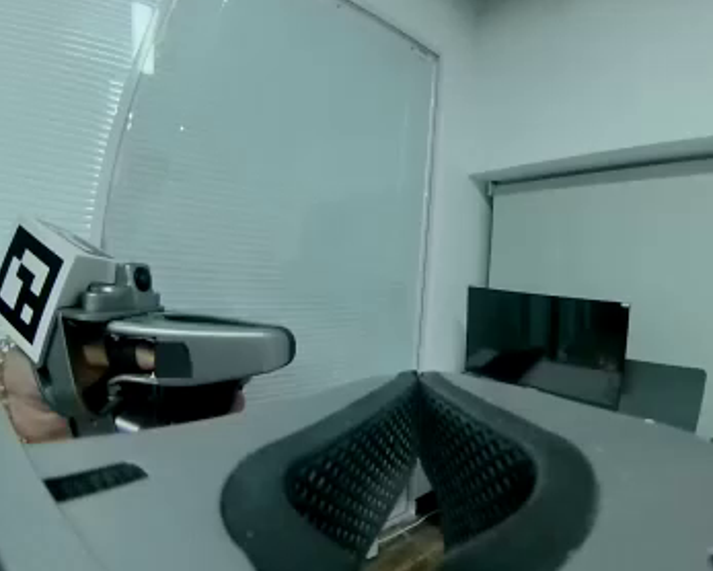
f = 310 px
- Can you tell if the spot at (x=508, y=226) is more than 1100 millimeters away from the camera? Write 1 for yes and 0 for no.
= 1
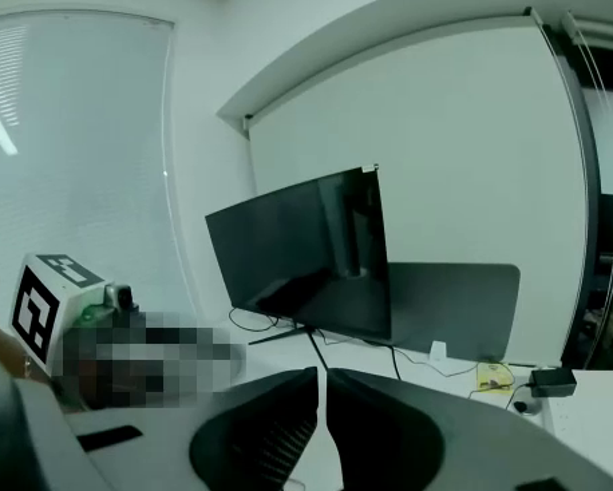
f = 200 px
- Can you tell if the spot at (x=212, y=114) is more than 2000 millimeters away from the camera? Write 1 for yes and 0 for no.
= 0
